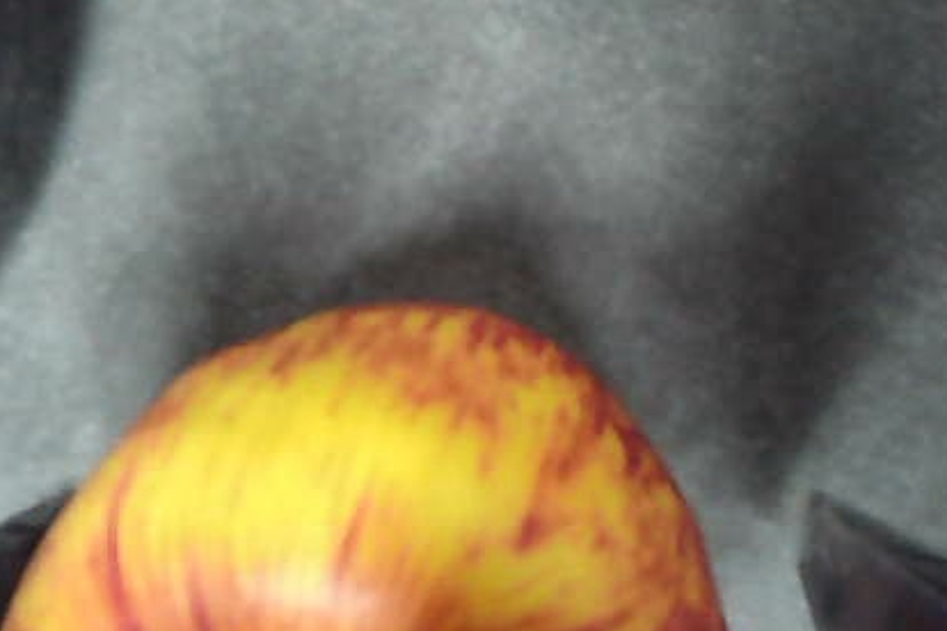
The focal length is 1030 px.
Measured from the fingertips, the apple is 2.3 in away.
